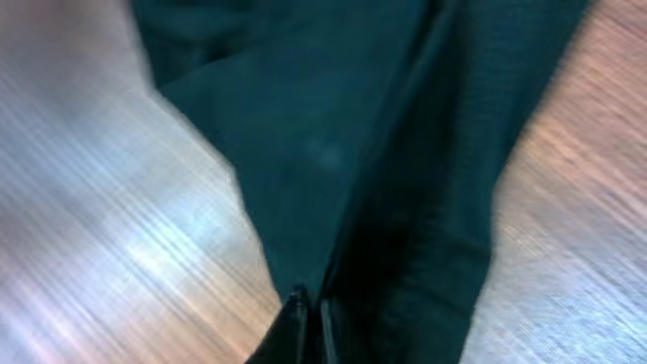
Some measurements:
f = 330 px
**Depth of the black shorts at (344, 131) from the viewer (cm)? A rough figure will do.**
14 centimetres

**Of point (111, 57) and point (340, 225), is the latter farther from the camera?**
No

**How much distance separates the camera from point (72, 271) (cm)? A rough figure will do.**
18 centimetres

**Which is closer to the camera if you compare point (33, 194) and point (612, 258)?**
Point (612, 258)

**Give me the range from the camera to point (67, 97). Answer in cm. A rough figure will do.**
17 centimetres

